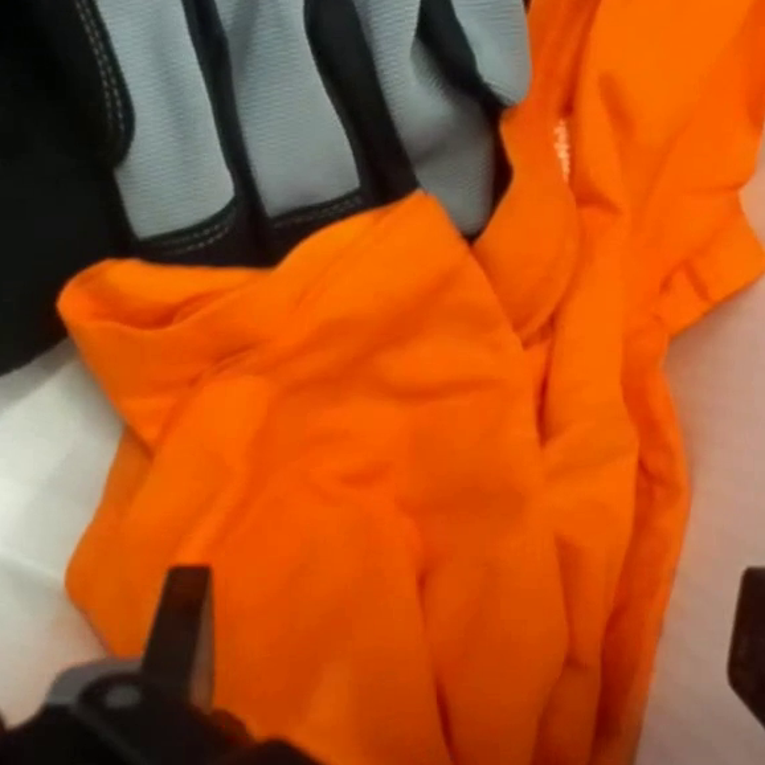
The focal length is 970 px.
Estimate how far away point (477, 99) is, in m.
0.205
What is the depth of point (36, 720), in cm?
11.8
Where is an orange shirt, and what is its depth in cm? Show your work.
Pixel: (403, 445)
Edges: (108, 262), (672, 415)
Size in pixels = √((672 - 108)² + (415 - 262)²) = 584 px
Real size ≈ 13.1 cm
Depth = focal length × real size / size in pixels = 970 × 13.1 / 584 = 21.8 cm
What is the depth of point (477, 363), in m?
0.211
